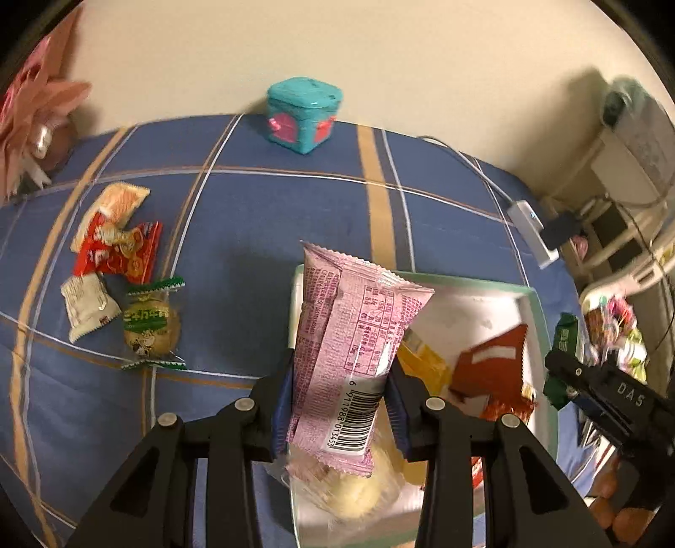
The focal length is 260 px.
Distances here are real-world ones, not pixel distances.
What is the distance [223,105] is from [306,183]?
0.229m

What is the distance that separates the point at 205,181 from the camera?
0.253m

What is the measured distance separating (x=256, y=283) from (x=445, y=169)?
13.46 inches

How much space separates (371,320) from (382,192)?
240 mm

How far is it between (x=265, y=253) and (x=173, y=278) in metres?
0.088

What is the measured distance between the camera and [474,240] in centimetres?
30.3

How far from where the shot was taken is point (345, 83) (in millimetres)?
303

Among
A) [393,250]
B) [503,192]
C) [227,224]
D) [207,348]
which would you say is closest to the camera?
[207,348]

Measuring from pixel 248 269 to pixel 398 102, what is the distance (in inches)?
14.01

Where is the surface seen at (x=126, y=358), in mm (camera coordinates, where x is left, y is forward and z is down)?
(180, 162, 60)

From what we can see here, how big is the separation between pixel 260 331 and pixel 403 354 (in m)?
0.112

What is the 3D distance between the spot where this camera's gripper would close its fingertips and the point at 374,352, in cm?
3.9

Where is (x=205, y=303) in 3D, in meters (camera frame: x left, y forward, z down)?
(0.111, 0.200, 0.012)

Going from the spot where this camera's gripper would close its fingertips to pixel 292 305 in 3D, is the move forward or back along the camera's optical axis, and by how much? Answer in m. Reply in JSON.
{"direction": "forward", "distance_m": 0.063}

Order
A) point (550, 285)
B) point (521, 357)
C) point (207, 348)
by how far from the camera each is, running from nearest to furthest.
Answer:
point (521, 357) < point (207, 348) < point (550, 285)

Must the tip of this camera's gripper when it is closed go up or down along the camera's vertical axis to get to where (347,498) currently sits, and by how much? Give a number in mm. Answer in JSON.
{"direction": "down", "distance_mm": 91}

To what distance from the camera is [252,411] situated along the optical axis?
73 millimetres

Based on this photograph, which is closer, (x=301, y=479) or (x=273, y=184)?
(x=301, y=479)

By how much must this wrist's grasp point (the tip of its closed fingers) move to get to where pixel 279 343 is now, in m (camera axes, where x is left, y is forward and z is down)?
(0.045, 0.070, 0.009)

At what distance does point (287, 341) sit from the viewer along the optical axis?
203mm

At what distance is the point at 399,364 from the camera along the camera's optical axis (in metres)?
0.102

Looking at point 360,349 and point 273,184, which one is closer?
point 360,349

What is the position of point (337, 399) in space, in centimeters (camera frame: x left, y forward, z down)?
(0.0, 9.4, 4.3)

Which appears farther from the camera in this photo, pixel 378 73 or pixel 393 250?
pixel 378 73

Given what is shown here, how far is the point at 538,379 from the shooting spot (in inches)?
8.99

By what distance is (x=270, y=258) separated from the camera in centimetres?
23.0

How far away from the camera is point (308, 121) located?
258 mm
